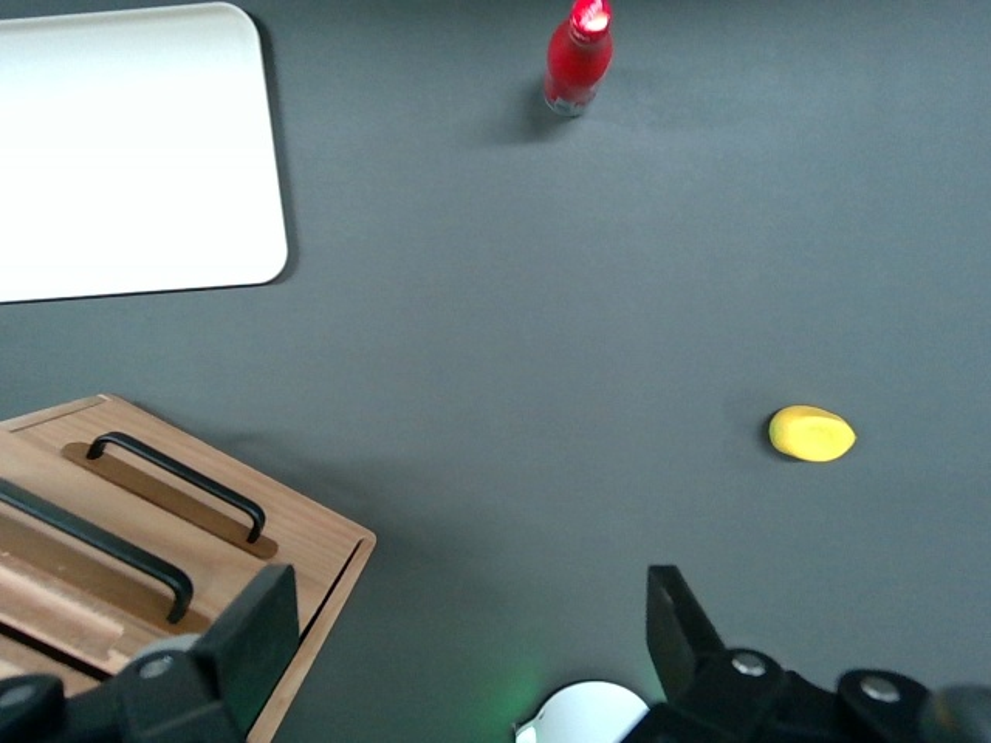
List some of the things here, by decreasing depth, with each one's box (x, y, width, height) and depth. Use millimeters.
1. yellow lemon: [768, 406, 88, 57]; 609 mm
2. white tray: [0, 3, 286, 299]; 603 mm
3. red bottle: [544, 0, 69, 116]; 443 mm
4. wooden drawer box: [0, 395, 375, 348]; 363 mm

